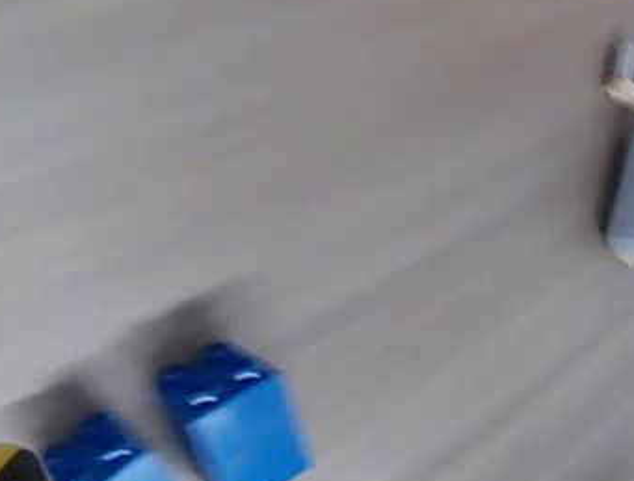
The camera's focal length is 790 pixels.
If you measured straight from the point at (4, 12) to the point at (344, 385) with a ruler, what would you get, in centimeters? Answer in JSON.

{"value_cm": 17.9}

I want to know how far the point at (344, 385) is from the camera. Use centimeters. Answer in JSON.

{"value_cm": 29.2}

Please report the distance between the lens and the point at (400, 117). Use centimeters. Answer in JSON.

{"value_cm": 28.7}

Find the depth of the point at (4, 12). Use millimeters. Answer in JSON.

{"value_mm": 195}

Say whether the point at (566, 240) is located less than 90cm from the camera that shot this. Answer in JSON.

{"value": true}

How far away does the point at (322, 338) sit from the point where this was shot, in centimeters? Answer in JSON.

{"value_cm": 28.1}

